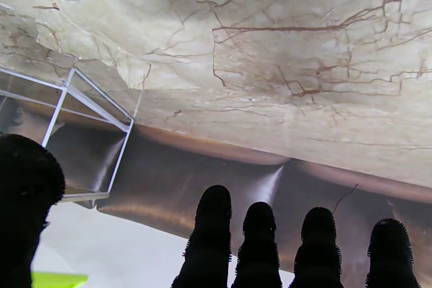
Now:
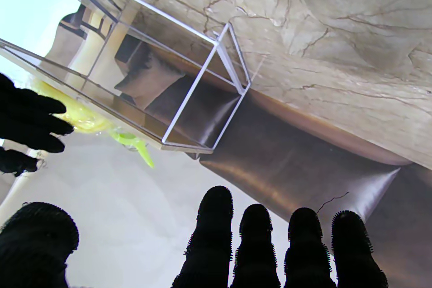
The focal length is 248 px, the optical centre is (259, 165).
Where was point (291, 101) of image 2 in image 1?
[177, 129]
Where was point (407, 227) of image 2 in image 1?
[301, 213]
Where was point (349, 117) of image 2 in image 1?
[226, 132]
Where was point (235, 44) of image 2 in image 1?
[92, 85]
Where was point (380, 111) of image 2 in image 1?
[238, 122]
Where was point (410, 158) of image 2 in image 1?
[287, 155]
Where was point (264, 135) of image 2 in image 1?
[160, 166]
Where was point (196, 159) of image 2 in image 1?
[93, 207]
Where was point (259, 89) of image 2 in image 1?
[145, 123]
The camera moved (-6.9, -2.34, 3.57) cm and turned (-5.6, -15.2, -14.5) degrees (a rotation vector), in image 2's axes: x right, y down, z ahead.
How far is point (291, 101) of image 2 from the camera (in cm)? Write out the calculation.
In image 1: (177, 129)
Lens distortion: small
Without the rotation = (177, 129) rotated by (5.6, 15.2, 14.5) degrees = (258, 95)
Shift in x = 258 - 291 = -33 px
Pixels from centre = 258 - 259 = -1 px
Depth = (focal length * move right - pixels from centre * move ahead) / shift = (248 * (-6.9) - (-1) * 3.57) / (-33) = (-1711.2 - (-3.57)) / (-33) = -1707.63 / (-33) = 51.7 cm
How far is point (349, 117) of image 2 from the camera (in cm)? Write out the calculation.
In image 1: (226, 132)
Lens distortion: small
Without the rotation = (226, 132) rotated by (5.6, 15.2, 14.5) degrees = (304, 108)
Shift in x = 304 - 349 = -45 px
Pixels from centre = 304 - 259 = 45 px
Depth = (focal length * move right - pixels from centre * move ahead) / shift = (248 * (-6.9) - 45 * 3.57) / (-45) = (-1711.2 - 160.65) / (-45) = -1871.85 / (-45) = 41.6 cm
